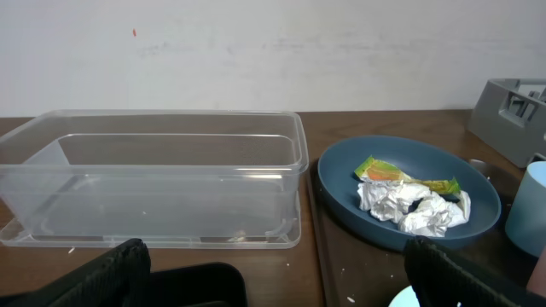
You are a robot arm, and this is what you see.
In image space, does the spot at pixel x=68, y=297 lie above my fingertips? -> No.
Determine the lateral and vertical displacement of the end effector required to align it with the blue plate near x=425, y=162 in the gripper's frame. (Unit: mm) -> It's 214 millimetres right and 112 millimetres down in the gripper's frame.
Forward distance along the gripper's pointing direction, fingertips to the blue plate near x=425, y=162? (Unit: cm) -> About 27.8 centimetres, forward only.
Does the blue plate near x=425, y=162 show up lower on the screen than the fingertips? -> No.
